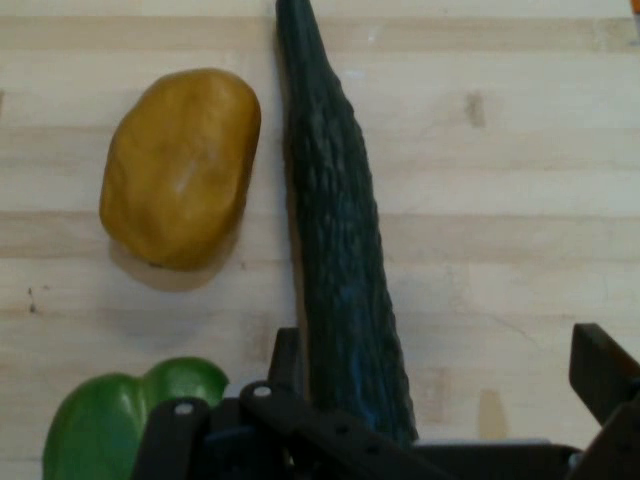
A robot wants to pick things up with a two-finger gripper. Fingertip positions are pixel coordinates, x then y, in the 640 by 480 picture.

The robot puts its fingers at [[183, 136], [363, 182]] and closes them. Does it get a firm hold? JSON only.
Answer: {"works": false, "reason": "finger_hits_object"}

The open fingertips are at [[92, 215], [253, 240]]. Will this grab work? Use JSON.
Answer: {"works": true}

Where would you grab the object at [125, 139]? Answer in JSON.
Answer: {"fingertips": [[84, 227], [281, 164]]}

